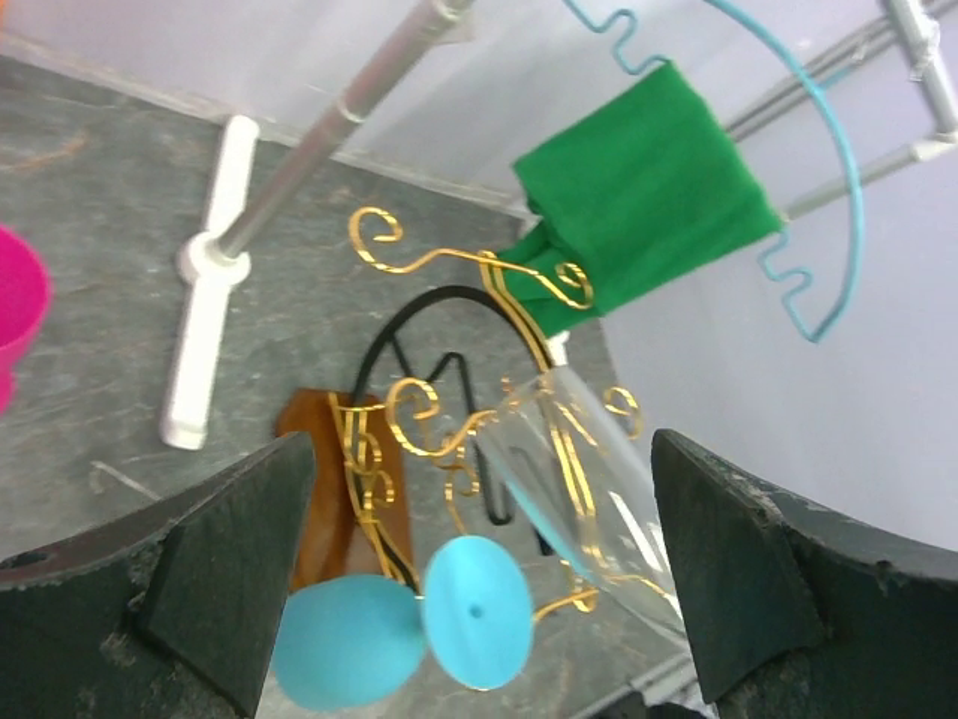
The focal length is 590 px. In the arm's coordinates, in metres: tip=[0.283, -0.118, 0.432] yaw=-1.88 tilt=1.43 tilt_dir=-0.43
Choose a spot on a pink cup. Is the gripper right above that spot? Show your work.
Pink cup: at (24, 280)
Where the gripper would land: (112, 593)
Gap right in the picture ≈ -0.114 m
Gap up in the picture ≈ 0.147 m
Picture right, in the arm's axes = (cos(yaw), sin(yaw)) = (cos(-1.88), sin(-1.88)) = (-0.304, -0.953)
Picture up, in the arm's axes = (-sin(yaw), cos(yaw)) = (0.953, -0.304)
Move = gap right × picture right + gap up × picture up = -0.114 × (-0.304, -0.953) + 0.147 × (0.953, -0.304) = (0.175, 0.064) m
New position = tip + move = (0.283, -0.118) + (0.175, 0.064) = (0.458, -0.054) m
Distance to move = √(0.175² + 0.064²) = 0.186 m
Lined up (within 0.02 m)? 0.186 ≥ 0.02, so no
